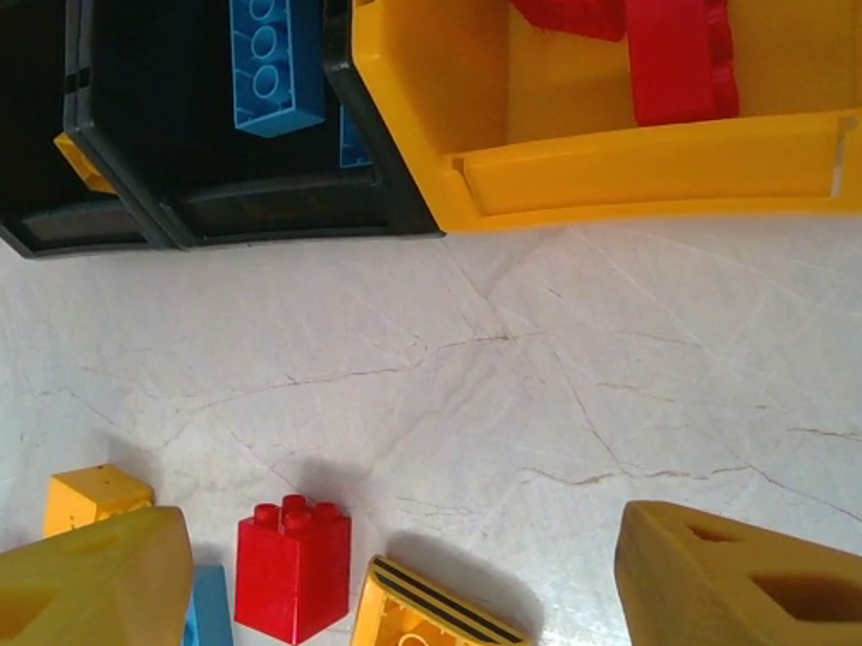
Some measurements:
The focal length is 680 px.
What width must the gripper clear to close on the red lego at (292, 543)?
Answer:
4.2 cm
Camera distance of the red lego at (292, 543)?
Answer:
24.1 cm
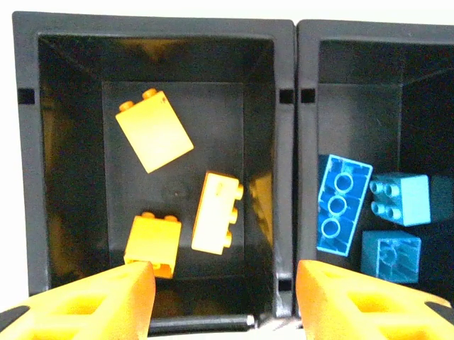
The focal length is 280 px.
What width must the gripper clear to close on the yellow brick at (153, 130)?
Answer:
3.1 cm
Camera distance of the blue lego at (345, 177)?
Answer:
19.0 cm
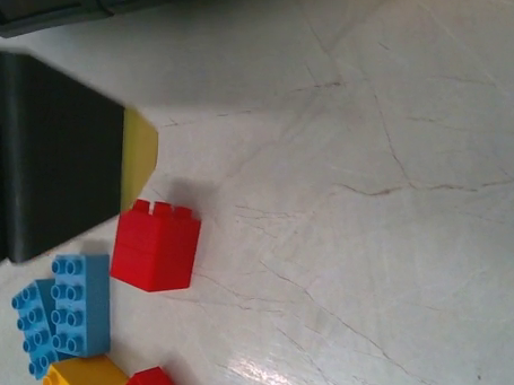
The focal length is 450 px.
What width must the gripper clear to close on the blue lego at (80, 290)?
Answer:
3.6 cm
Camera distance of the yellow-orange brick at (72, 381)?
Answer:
25.7 cm
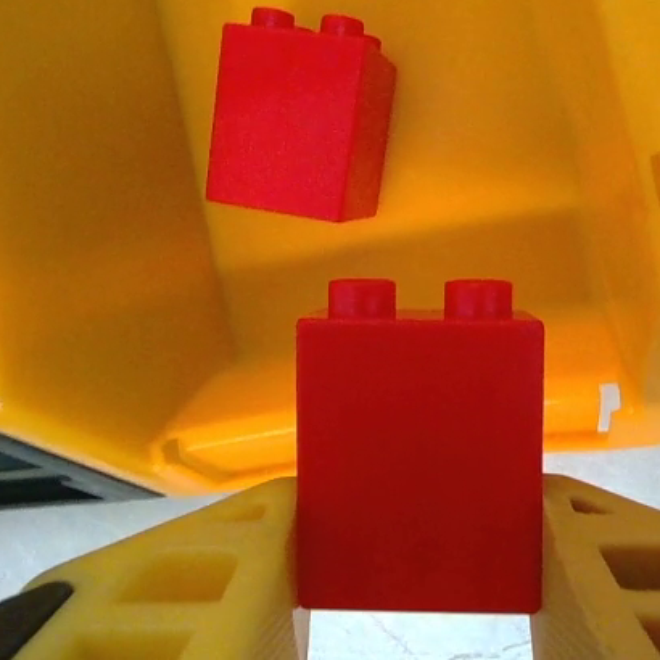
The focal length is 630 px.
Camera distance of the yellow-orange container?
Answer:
13.4 cm
